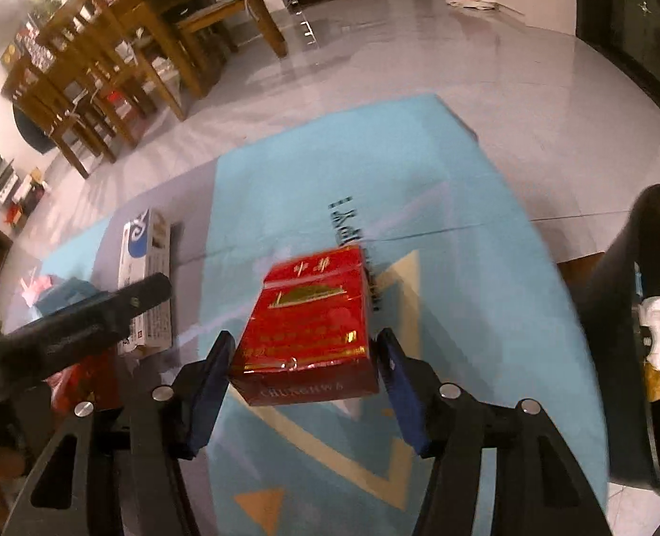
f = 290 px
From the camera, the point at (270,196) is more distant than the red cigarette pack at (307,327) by 12 centimetres.
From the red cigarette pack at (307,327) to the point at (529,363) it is 13 centimetres.
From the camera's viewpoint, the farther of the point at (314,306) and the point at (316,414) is the point at (316,414).
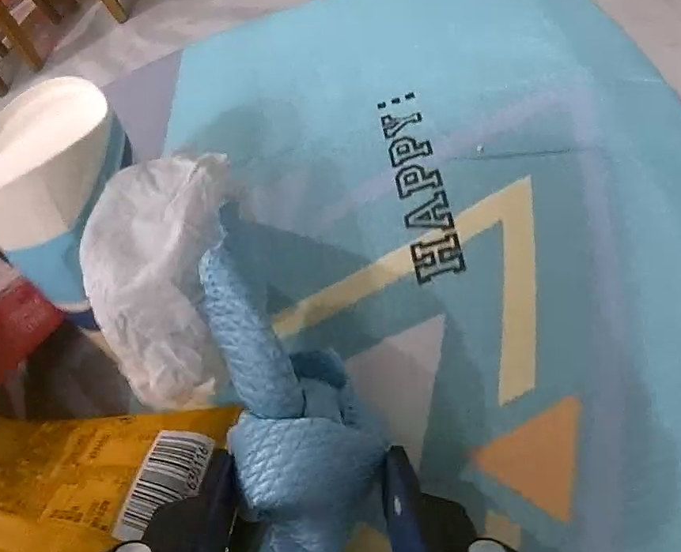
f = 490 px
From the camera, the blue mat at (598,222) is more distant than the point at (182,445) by 2 centimetres.
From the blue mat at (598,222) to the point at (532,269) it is 3 centimetres.
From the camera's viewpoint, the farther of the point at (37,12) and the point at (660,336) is the point at (37,12).
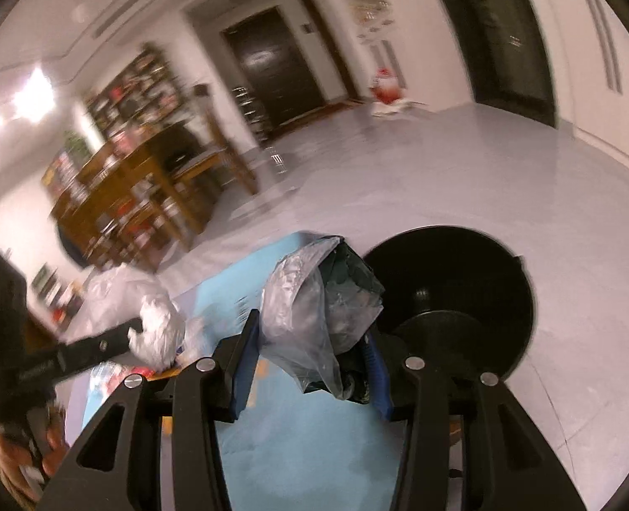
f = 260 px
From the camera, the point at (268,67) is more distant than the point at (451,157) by 232 centimetres.
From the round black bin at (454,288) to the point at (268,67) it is 457 centimetres.
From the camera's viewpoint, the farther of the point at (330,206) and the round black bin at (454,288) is the point at (330,206).
